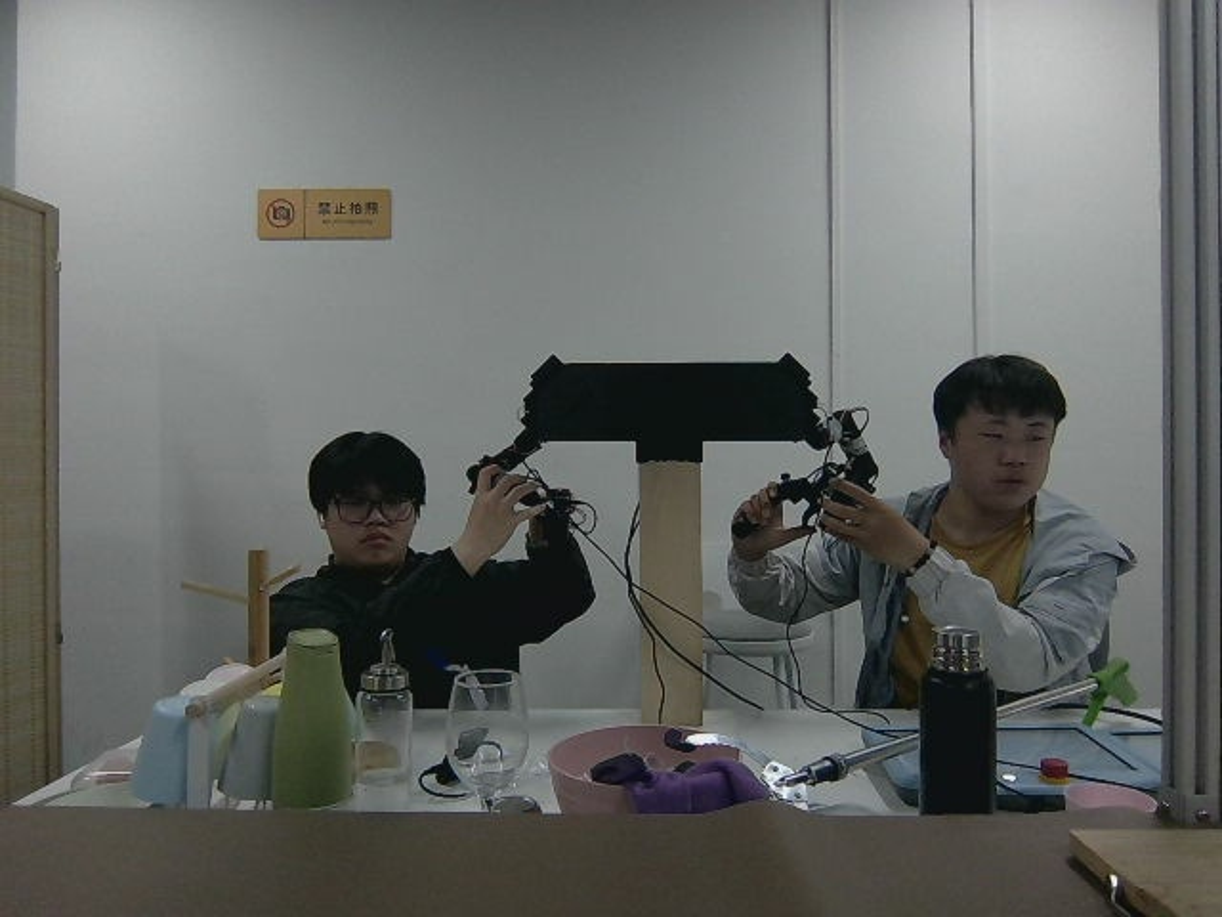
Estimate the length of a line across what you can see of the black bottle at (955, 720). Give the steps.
Physical size ≈ 6.8 cm
Endpoints: (921, 720), (995, 720)
Size in the image = 995 − 921 = 74 px
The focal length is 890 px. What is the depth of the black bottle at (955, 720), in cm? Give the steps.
Distance from the camera = focal length × physical size ÷ size in the image = 890 × 6.8 ÷ 74 = 81.8 cm
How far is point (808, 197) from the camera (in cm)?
260.7
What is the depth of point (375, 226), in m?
2.615
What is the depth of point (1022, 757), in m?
1.060
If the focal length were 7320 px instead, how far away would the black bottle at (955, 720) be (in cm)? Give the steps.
Distance from the camera = focal length × physical size ÷ size in the image = 7320 × 6.8 ÷ 74 = 672.6 cm
